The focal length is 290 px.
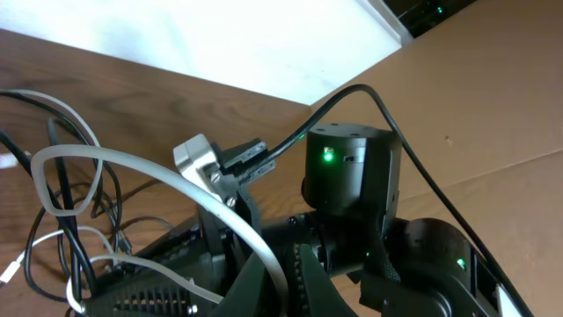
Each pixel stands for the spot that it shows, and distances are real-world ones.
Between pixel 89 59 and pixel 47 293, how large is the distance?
1.209ft

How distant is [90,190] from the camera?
410 mm

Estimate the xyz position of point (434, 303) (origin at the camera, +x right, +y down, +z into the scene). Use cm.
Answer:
(8.9, 8.5, 16.6)

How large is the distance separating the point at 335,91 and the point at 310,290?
0.955m

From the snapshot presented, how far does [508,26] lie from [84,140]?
2.964 ft

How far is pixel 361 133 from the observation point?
0.211m

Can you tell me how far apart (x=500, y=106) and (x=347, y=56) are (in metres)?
0.394

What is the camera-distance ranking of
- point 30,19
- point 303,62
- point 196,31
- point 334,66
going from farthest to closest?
point 334,66 → point 303,62 → point 196,31 → point 30,19

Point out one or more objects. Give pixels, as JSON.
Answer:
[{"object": "white cable", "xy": [132, 163]}]

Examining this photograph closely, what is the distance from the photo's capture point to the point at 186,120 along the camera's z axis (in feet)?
1.961

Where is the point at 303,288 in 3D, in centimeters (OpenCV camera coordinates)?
(0.5, 3.1, 6.8)

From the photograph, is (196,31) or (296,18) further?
(296,18)

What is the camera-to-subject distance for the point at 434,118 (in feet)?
2.536

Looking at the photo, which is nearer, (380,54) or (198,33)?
(198,33)

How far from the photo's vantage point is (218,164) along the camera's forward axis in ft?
0.574

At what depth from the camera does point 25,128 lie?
385mm

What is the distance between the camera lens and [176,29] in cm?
51.3

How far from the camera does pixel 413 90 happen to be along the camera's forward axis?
31.66 inches
